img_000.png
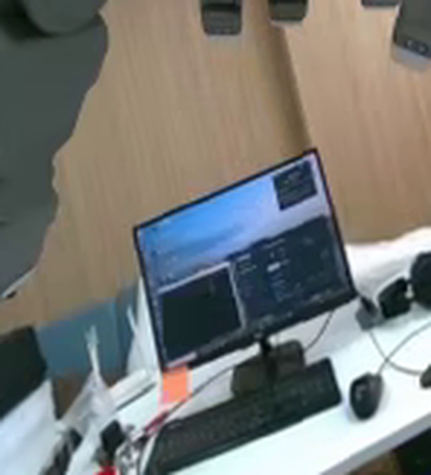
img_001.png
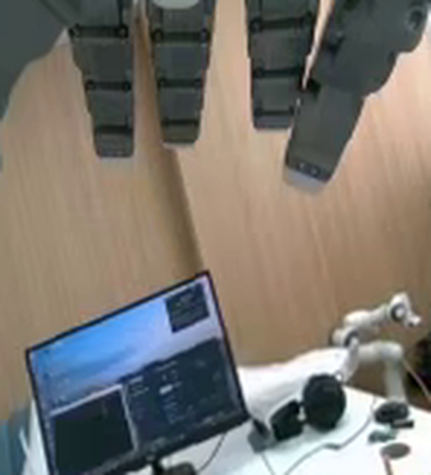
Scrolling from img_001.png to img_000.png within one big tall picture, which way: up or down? Down
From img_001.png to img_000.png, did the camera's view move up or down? Down
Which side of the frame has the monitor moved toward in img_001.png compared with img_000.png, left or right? Left
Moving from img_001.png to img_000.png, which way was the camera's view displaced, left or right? Left
